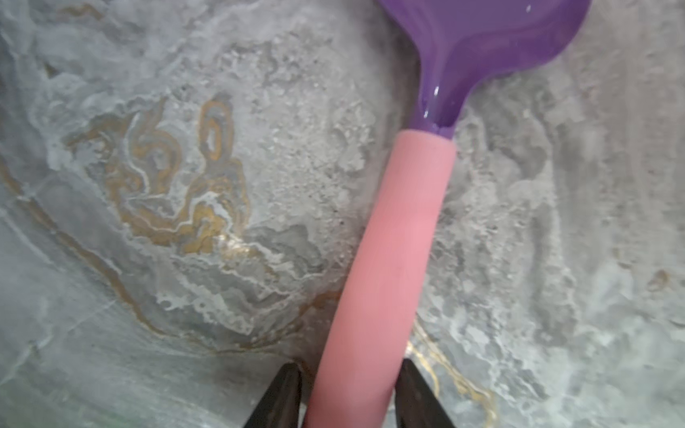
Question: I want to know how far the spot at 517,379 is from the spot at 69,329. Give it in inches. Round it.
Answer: Approx. 6 in.

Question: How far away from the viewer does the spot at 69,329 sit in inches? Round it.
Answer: Approx. 4 in.

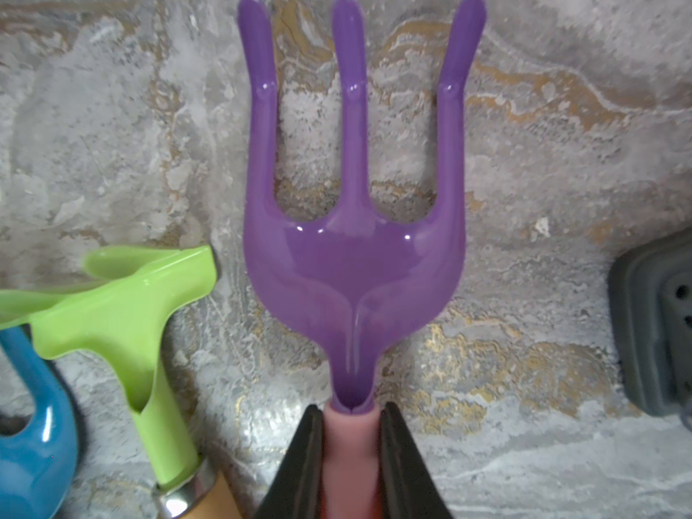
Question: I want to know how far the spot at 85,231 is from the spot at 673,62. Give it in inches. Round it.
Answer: Approx. 9 in.

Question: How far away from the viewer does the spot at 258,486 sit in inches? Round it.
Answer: Approx. 5 in.

